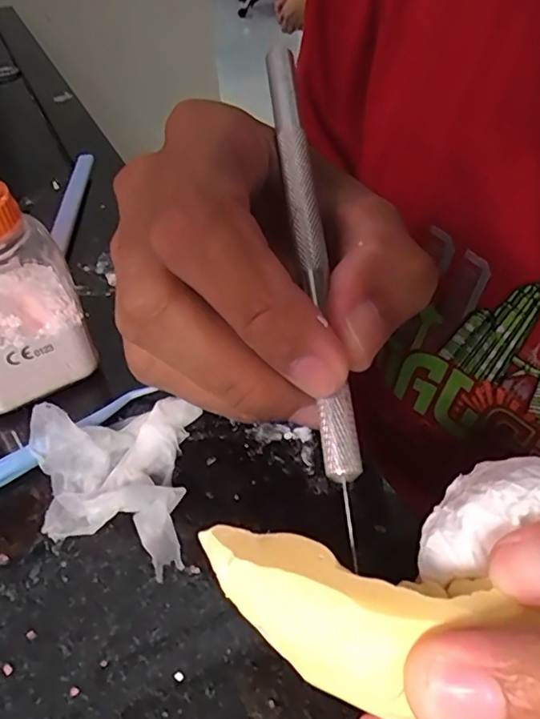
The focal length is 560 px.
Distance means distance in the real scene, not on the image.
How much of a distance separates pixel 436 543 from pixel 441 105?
176mm

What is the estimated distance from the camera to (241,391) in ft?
0.400

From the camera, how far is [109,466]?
0.163 metres

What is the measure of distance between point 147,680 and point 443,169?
205 millimetres

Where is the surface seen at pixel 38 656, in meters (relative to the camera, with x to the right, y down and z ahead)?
(-0.053, 0.068, 0.127)

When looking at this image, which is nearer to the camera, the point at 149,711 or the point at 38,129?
the point at 149,711

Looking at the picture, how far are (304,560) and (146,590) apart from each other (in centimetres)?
5.9

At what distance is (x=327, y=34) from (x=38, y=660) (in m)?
0.293

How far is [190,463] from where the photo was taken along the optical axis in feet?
0.543

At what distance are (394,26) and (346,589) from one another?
0.228 meters

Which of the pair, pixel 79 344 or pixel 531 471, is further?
pixel 79 344

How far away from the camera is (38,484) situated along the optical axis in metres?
0.162

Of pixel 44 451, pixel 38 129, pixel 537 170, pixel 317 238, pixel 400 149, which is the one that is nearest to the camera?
pixel 317 238

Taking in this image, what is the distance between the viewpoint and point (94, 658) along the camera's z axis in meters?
0.126

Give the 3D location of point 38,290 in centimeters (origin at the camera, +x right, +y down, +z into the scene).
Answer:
(-7.7, -2.3, 18.7)

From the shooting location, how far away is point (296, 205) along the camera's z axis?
138 mm

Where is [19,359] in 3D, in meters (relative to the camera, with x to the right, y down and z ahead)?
(-0.076, 0.000, 0.170)

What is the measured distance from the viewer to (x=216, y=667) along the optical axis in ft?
0.407

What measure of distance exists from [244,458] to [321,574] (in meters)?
0.074

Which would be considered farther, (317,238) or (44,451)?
(44,451)

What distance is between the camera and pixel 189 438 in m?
0.172

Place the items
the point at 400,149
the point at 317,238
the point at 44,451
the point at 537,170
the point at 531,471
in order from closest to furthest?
the point at 531,471, the point at 317,238, the point at 44,451, the point at 537,170, the point at 400,149

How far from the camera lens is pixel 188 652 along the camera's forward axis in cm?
12.6
